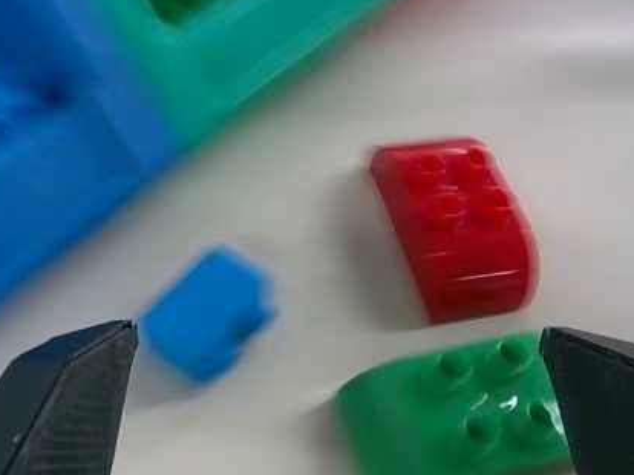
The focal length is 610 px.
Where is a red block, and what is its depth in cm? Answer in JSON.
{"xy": [457, 216], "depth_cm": 17.0}
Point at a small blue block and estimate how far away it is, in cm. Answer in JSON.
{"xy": [201, 324], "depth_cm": 15.4}
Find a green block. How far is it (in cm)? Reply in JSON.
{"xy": [457, 419], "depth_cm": 13.7}
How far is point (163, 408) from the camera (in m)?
0.154
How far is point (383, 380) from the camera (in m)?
0.145
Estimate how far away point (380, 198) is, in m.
0.194
